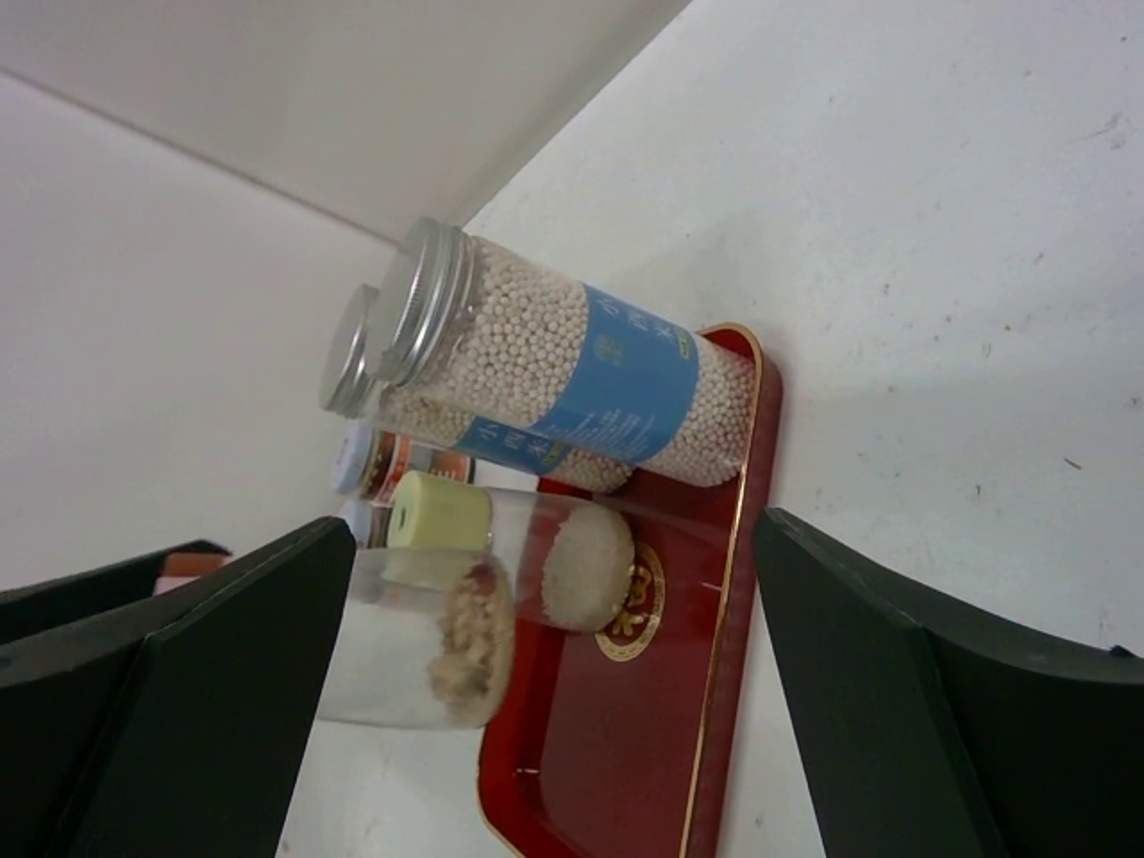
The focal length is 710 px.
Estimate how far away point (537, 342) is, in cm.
23.2
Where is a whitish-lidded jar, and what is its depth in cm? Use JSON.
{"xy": [483, 331], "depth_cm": 22.4}
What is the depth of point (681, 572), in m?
0.300
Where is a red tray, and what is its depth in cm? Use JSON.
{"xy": [605, 751], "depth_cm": 31.0}
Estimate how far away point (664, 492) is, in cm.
32.7
